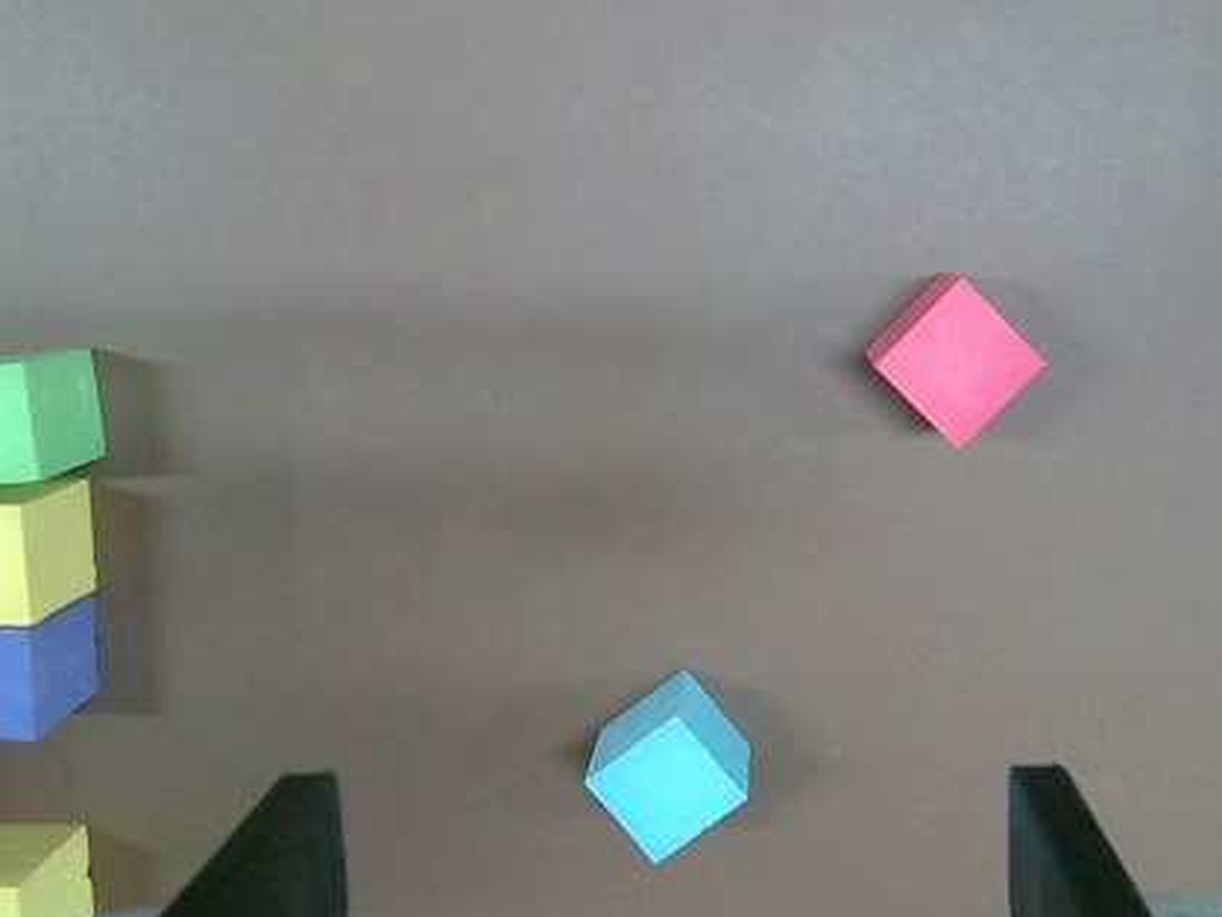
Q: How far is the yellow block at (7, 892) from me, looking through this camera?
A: about 579 millimeters
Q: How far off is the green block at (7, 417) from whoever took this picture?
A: about 542 millimeters
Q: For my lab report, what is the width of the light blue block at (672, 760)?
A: about 77 millimeters
